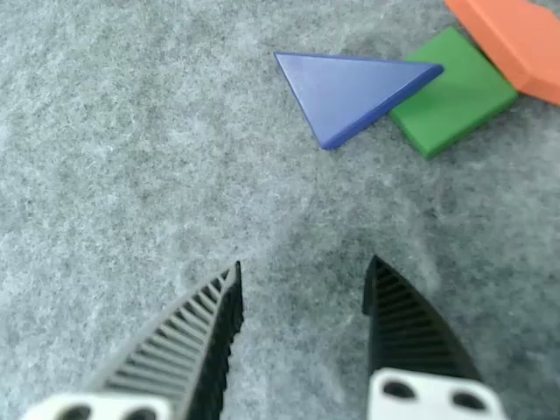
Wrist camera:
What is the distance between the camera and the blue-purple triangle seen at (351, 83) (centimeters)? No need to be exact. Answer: 14
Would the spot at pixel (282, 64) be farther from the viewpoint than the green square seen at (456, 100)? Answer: yes
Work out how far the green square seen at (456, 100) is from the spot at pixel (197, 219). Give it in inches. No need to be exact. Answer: 4
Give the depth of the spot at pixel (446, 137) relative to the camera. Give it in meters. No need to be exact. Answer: 0.14
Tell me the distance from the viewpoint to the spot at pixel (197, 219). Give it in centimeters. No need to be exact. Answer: 17
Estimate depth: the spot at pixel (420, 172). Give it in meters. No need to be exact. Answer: 0.15
